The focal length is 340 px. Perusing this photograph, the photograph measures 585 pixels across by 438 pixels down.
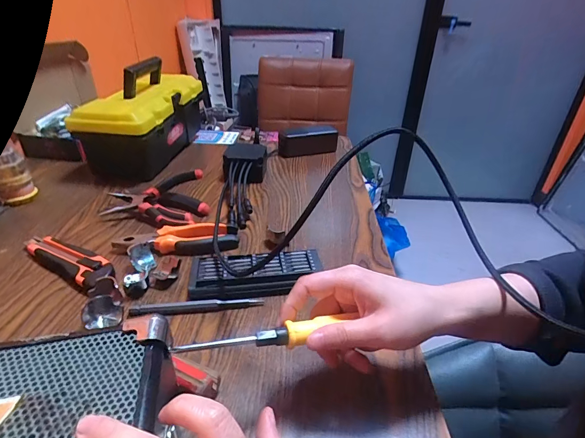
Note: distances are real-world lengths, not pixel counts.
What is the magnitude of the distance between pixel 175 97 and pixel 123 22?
0.783 meters

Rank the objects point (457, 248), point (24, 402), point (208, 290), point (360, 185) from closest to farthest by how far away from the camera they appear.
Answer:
point (24, 402) < point (208, 290) < point (360, 185) < point (457, 248)

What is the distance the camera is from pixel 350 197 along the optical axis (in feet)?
1.998

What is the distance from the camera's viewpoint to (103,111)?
1.853 ft

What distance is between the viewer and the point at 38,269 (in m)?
0.412

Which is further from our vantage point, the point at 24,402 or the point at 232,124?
the point at 232,124

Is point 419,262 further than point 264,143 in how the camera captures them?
Yes

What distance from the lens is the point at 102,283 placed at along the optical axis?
36.9cm

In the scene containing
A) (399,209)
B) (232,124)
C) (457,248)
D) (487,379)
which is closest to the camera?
(487,379)

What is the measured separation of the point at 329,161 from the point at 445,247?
0.910 metres

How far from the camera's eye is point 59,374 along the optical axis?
0.647ft

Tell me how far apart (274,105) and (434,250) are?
38.07 inches

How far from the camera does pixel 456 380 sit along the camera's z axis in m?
0.489

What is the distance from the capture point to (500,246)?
1.749 m

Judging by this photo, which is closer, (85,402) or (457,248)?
(85,402)

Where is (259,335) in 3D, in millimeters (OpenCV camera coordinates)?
(-24, 85, 247)

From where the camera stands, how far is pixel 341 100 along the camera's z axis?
145.0cm

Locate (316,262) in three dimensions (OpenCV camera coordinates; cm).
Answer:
(3.0, 5.5, 42.8)

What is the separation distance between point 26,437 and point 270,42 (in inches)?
53.45

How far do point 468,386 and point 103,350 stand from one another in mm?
488

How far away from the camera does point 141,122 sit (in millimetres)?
561

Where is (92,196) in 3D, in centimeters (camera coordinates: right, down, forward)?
(-33.7, -3.8, 57.3)

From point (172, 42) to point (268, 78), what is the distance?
1.428 metres
